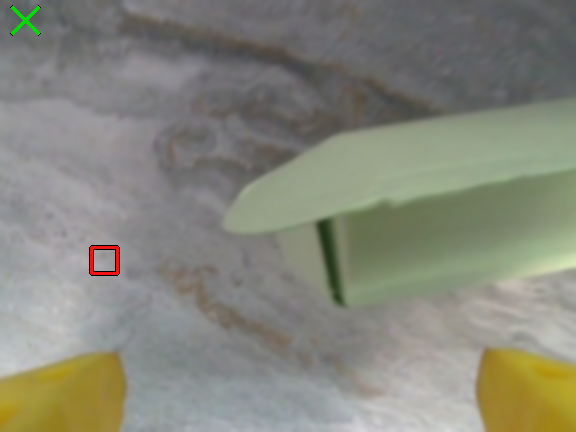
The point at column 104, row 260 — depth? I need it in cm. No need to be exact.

About 21 centimeters

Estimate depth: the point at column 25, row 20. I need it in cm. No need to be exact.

About 20 centimeters

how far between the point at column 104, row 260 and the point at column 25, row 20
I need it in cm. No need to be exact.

About 11 centimeters

